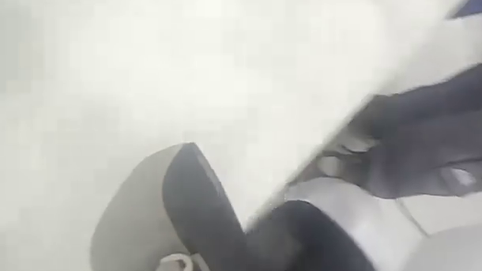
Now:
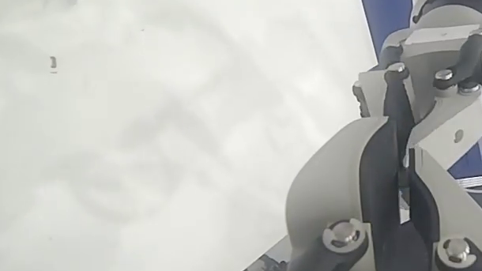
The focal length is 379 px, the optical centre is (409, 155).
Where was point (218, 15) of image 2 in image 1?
out of view
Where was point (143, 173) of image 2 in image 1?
out of view
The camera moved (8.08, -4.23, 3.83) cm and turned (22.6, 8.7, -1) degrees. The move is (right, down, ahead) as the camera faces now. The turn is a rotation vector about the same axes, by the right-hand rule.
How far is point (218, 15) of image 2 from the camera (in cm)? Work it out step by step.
In image 1: out of view, so can't triangulate
Depth by eye ≈ 38.3 cm
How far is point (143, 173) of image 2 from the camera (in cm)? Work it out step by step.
In image 1: out of view, so can't triangulate
Depth by eye ≈ 28.9 cm
